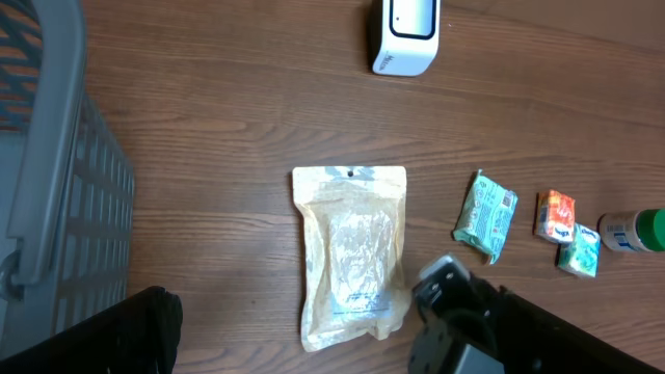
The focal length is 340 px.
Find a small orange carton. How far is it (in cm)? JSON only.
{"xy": [555, 218], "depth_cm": 53.2}
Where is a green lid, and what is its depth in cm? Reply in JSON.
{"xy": [645, 228], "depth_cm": 51.5}
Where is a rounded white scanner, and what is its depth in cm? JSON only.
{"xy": [402, 19], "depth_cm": 46.7}
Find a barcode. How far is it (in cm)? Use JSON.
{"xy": [509, 196], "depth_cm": 51.8}
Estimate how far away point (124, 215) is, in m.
0.326
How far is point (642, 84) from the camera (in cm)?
68.5
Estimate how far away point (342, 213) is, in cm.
43.8
